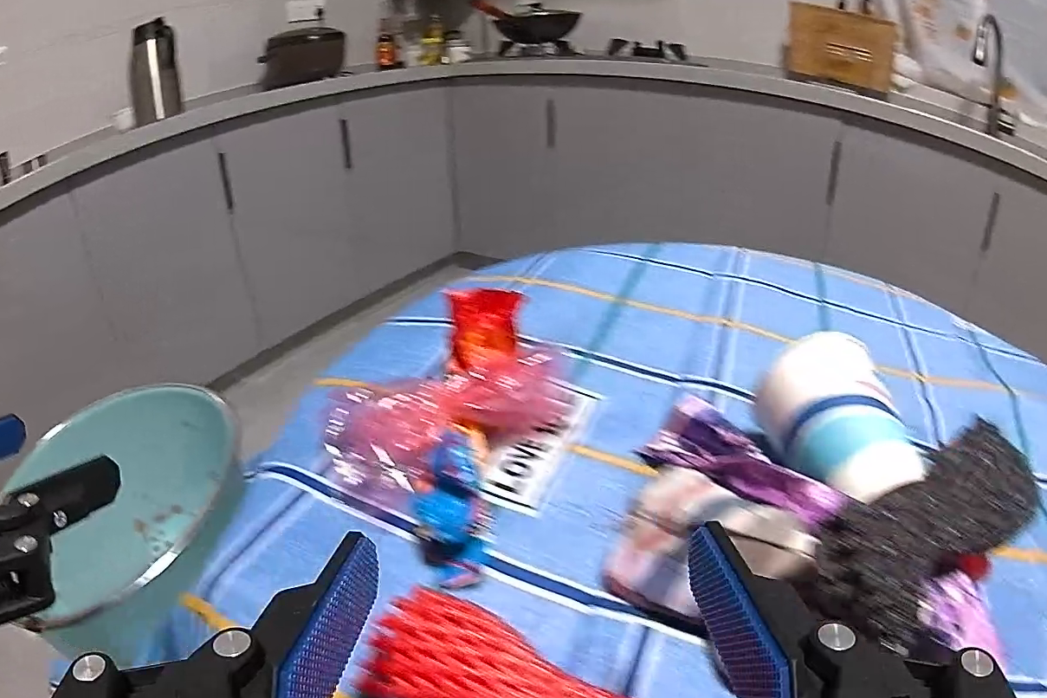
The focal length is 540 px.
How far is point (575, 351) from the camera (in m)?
0.33
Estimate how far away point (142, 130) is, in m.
0.84
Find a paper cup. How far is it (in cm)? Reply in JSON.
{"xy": [838, 419], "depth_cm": 20.4}
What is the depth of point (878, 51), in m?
1.11
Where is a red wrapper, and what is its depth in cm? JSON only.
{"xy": [483, 332], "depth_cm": 26.7}
